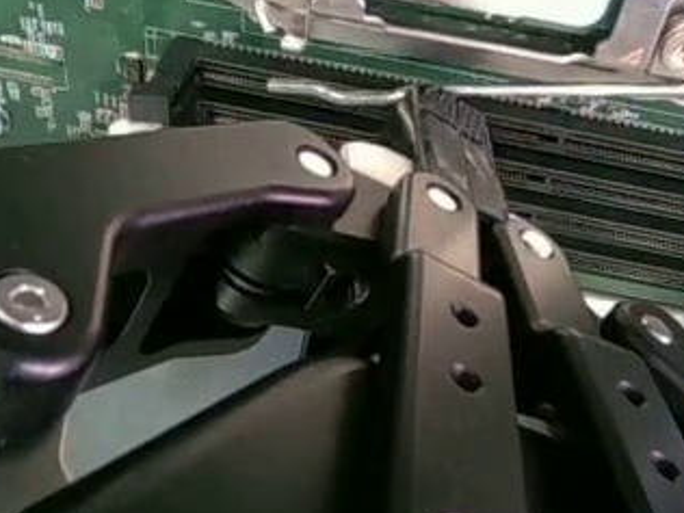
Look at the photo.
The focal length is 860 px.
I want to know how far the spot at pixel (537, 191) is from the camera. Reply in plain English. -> About 17.0 cm from the camera.
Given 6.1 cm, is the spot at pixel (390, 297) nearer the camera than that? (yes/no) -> no
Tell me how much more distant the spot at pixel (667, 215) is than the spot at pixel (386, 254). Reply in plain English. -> By about 5.9 cm.
